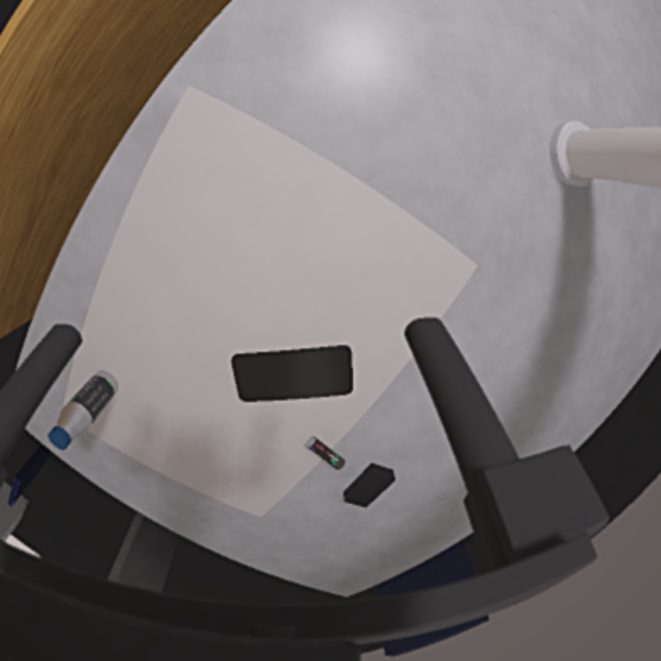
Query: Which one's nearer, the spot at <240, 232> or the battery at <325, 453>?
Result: the spot at <240, 232>
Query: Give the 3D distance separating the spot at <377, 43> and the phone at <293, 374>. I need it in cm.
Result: 42.3 cm
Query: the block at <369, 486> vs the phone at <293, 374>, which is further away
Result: the block
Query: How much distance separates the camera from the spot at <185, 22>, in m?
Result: 0.396 m
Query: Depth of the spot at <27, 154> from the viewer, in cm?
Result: 31.6 cm
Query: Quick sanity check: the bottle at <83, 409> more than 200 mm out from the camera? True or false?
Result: true
